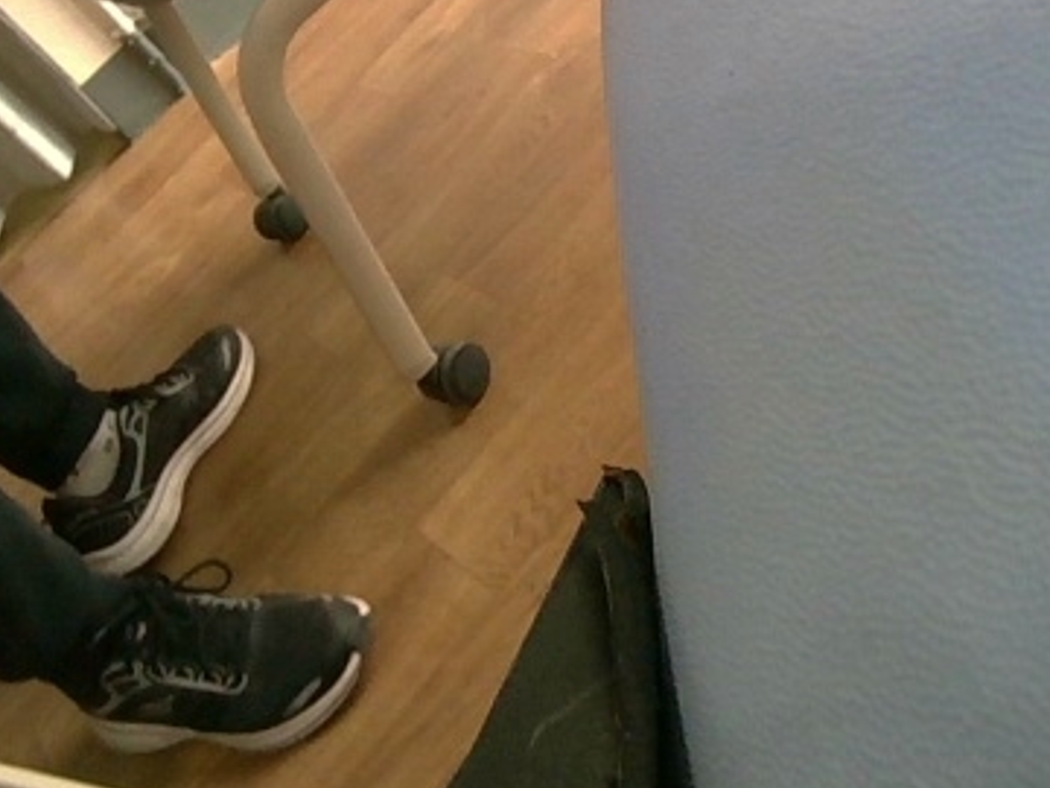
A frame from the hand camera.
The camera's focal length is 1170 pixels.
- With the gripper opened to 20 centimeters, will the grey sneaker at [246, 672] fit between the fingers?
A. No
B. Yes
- B
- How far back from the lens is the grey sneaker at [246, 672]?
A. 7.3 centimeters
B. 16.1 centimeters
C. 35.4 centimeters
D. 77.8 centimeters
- D
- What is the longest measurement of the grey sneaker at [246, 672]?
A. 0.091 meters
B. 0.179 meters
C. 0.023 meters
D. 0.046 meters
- B
